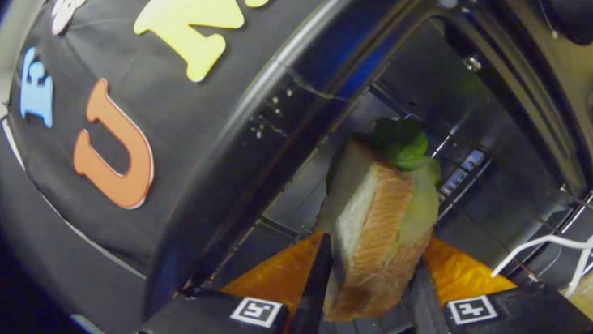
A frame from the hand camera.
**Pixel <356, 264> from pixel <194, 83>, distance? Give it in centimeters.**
roughly 51.4cm

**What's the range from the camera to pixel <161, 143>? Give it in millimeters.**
roughly 534mm

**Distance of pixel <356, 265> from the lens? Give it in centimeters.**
roughly 9.6cm

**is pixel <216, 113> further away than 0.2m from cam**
yep

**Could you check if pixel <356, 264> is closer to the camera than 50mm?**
nope

